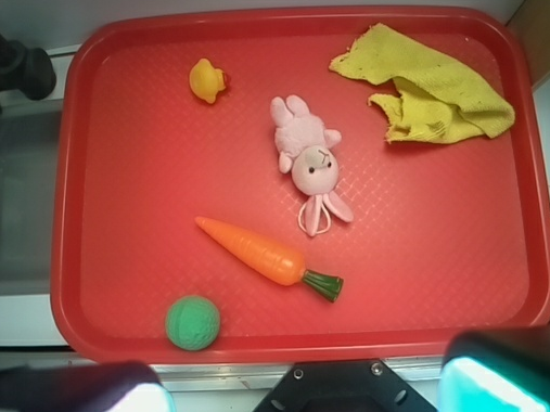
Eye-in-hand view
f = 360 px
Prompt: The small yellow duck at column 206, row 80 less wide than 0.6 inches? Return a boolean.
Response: false

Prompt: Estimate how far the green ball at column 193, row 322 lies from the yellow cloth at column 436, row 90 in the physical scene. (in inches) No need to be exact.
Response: 10 inches

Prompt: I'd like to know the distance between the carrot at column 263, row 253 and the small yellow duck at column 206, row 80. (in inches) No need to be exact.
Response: 6 inches

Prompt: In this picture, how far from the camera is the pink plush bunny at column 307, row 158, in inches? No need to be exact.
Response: 10 inches

